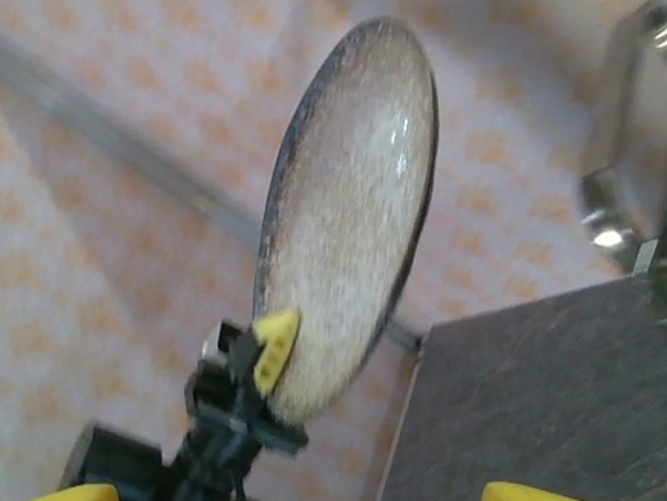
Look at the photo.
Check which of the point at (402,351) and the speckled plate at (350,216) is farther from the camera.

the point at (402,351)

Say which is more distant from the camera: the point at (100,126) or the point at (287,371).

the point at (100,126)

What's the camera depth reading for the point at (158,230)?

928mm

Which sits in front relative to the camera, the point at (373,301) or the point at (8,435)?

the point at (373,301)

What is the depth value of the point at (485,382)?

913mm

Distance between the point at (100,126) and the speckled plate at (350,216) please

641mm

